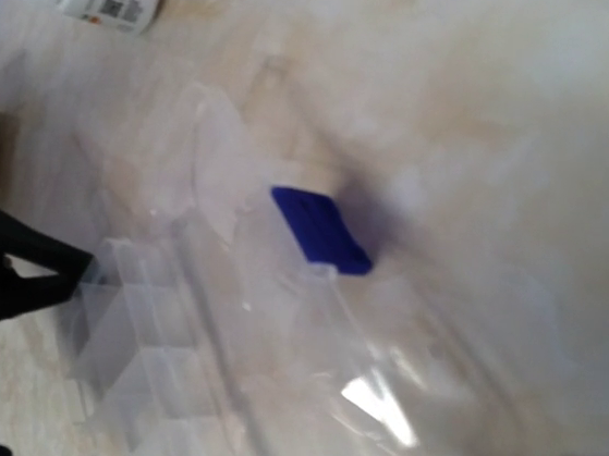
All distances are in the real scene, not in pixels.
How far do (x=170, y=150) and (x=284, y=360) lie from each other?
0.336 feet

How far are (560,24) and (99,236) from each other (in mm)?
209

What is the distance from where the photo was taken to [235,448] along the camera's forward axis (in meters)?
0.158

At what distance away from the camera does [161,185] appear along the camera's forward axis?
21.2 centimetres

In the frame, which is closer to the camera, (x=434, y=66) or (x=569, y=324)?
(x=569, y=324)

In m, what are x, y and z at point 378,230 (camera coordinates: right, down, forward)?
(0.018, 0.001, 0.134)

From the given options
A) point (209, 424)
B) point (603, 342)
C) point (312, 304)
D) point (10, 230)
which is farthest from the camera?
point (10, 230)

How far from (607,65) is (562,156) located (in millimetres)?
20

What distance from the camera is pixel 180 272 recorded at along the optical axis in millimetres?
193

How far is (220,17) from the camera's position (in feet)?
0.664

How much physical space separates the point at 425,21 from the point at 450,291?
0.067 metres

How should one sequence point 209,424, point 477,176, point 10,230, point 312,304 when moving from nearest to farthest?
1. point 477,176
2. point 312,304
3. point 209,424
4. point 10,230

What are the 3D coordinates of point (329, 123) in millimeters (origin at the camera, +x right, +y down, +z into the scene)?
(7, -29, 152)

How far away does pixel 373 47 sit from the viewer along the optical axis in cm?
14.5

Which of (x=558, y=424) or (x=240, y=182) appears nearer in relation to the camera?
(x=558, y=424)

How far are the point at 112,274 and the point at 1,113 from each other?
307 millimetres

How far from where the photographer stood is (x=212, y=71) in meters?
0.200

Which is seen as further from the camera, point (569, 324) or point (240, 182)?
point (240, 182)

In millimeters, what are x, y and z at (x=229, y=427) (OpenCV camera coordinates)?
(-23, 60, 162)

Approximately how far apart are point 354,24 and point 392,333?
0.085 meters

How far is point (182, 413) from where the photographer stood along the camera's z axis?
180 mm

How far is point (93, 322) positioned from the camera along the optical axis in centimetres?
23.8

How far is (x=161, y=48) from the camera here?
9.19 inches
